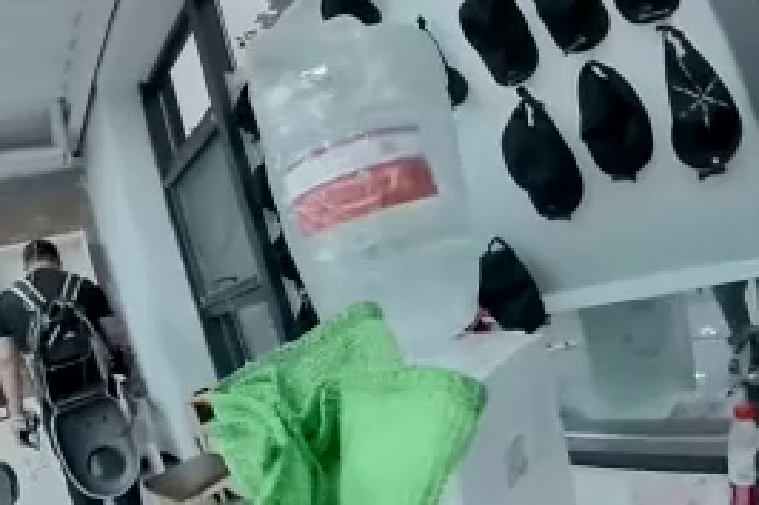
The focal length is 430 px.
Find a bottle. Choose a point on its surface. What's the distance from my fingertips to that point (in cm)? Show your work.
Where the fingertips would meet: pixel (306, 489), depth ≈ 10.7 cm
Bottle: pixel (355, 112), depth ≈ 50.3 cm
Forward = object depth - fingertip depth = 50.3 - 10.7 = 39.6 cm
Right of the fingertips ≈ 3.4 cm
Down from the fingertips ≈ -26.6 cm
Distance = √(forward² + right² + down²) = √(39.6² + 3.4² + (-26.6)²) = 47.8 cm
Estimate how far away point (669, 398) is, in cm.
85.2
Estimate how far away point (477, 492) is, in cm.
45.0
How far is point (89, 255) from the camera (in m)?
2.959
